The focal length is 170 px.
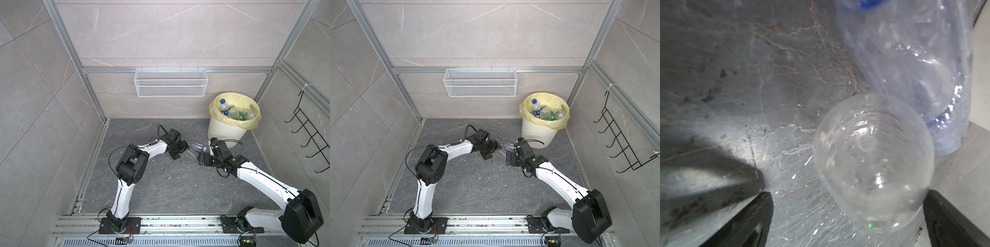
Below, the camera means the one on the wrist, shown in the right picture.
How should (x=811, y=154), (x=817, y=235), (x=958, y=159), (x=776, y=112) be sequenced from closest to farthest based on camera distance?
1. (x=776, y=112)
2. (x=811, y=154)
3. (x=817, y=235)
4. (x=958, y=159)

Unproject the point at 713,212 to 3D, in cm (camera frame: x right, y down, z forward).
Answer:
(-5.4, 4.0, 9.9)

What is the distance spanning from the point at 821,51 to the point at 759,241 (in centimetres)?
9.4

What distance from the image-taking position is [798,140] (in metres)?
0.108

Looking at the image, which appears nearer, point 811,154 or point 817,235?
point 811,154

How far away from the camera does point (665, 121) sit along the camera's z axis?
7.1cm

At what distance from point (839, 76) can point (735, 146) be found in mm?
64

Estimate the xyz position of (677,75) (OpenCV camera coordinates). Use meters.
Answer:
(-0.050, -0.016, 0.066)

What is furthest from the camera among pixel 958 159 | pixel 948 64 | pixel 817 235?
pixel 958 159

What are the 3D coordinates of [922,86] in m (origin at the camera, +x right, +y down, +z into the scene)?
(0.044, -0.016, 0.070)

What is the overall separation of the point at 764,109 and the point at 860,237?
0.235m

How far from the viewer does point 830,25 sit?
84 mm

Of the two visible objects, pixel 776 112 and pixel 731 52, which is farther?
pixel 776 112

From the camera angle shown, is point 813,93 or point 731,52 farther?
point 813,93

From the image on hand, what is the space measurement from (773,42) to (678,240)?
97 mm

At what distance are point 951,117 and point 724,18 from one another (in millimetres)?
123

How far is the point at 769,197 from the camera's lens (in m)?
0.101

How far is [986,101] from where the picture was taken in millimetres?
192

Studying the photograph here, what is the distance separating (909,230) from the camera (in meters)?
0.461

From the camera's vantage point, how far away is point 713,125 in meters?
0.079

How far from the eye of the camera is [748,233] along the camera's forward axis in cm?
8.4

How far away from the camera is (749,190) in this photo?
4.13 inches

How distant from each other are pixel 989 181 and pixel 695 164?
65.5 cm
